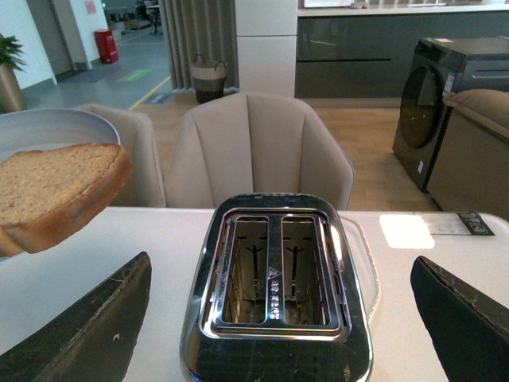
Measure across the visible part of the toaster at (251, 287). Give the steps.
Real size ≈ 15.2 cm
Endpoints: (192, 287), (359, 287)
Apparent size = 359 − 192 = 167 px
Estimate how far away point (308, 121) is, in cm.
87.5
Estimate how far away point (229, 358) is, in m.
0.230
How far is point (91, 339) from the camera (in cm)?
6.8
